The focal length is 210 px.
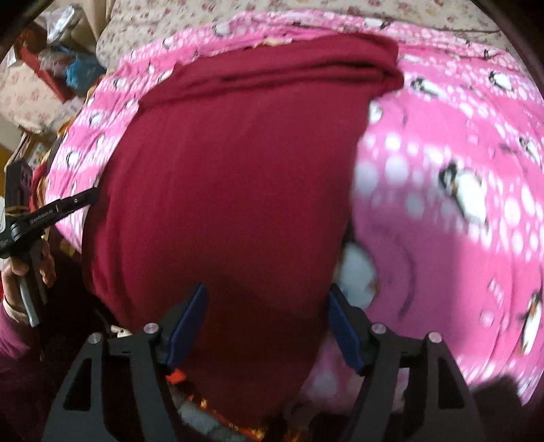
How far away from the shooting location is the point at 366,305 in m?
0.10

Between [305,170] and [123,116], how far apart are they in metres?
0.46

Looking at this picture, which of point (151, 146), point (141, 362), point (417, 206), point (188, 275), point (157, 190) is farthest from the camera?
point (151, 146)

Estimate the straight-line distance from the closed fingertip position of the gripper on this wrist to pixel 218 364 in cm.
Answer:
7.1

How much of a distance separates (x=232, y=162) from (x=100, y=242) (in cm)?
21.5

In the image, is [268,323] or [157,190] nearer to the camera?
[268,323]

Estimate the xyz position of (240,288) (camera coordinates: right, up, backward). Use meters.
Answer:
(-0.014, -0.036, -0.129)

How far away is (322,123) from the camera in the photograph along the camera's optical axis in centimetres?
14.0

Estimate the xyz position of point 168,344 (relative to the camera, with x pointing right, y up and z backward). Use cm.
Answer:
(-3.6, -4.3, -6.5)

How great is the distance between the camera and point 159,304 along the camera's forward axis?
156mm

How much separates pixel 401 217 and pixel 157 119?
0.31m

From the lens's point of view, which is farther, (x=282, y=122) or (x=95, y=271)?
(x=95, y=271)

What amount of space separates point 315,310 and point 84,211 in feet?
1.21

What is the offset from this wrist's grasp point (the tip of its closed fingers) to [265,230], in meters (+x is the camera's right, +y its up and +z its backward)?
(0.001, 0.038, -0.003)

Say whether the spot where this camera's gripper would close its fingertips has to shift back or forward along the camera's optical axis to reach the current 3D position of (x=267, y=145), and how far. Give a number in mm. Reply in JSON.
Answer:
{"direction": "forward", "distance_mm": 22}

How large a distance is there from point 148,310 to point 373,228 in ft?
0.64

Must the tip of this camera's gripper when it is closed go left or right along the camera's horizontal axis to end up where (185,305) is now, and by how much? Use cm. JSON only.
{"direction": "left", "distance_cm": 3.8}

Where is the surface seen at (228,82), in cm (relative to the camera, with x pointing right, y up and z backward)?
(-4.1, 17.9, -19.9)

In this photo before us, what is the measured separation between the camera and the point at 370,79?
13.5 cm

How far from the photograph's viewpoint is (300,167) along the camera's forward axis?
136mm

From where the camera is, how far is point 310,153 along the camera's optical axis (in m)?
0.14

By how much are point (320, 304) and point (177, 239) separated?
117 millimetres

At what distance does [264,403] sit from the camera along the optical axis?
11.5 cm

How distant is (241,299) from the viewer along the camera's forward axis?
128 mm

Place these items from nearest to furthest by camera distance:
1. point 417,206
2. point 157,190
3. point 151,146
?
point 417,206 < point 157,190 < point 151,146

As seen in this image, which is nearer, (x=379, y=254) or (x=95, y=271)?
(x=379, y=254)

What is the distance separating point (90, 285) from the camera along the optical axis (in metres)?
0.23
